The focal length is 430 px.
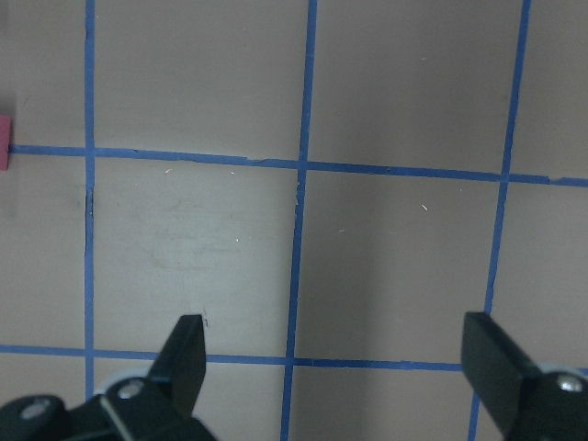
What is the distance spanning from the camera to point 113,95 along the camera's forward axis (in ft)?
1.563

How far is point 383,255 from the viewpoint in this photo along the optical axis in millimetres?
513

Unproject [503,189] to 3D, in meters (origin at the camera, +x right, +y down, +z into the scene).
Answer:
(0.240, -0.035, 0.510)

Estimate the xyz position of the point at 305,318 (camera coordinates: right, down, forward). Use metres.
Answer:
(0.005, 0.119, 0.519)

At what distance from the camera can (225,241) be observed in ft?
1.649

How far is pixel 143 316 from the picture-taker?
51.0 centimetres

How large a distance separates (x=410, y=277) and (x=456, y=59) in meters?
0.259

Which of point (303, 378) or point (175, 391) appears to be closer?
point (175, 391)

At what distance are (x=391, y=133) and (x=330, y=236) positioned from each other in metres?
0.139

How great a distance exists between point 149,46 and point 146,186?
15.4 cm

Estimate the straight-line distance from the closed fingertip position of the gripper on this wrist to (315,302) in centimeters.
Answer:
36.3

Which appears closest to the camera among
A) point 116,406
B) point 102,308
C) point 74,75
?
point 116,406

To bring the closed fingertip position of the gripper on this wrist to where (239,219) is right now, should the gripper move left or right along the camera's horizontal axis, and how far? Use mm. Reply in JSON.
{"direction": "left", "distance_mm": 84}

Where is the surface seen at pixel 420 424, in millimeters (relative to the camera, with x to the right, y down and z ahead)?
(150, 260, 543)

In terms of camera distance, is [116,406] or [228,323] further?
[228,323]

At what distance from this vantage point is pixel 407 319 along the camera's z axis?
525 millimetres

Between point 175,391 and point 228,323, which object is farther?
point 228,323

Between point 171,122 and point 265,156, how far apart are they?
11.2 centimetres

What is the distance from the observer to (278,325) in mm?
518

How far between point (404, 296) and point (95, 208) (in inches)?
14.86

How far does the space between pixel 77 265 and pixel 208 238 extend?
154 mm

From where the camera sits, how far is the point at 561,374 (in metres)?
0.101

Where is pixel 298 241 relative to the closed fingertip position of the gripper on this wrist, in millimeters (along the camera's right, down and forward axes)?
(-15, -13, 347)

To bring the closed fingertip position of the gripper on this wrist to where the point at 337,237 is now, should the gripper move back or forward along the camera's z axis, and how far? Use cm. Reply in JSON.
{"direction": "forward", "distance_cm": 34.9}

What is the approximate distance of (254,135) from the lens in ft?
1.605

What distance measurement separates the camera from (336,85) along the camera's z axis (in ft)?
1.595

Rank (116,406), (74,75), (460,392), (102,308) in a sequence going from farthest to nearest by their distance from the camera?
(460,392) > (102,308) > (74,75) > (116,406)
